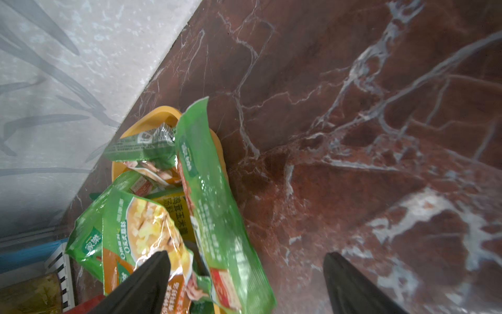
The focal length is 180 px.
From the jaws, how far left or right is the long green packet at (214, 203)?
1.9 centimeters left
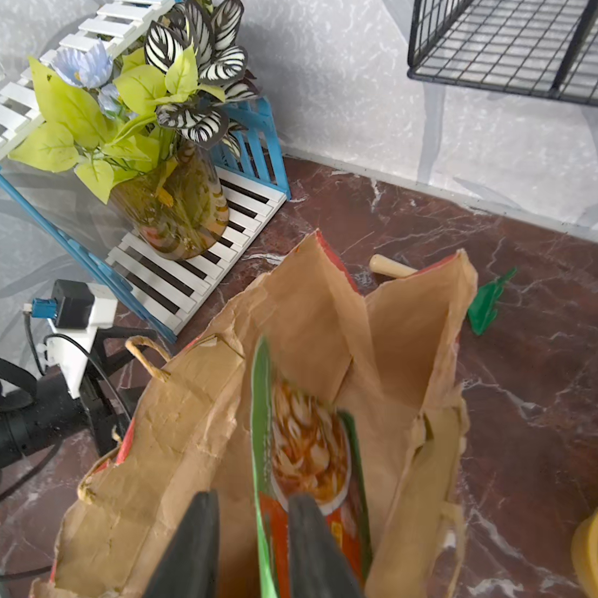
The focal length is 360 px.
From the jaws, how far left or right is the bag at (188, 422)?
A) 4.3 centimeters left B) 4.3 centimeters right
A
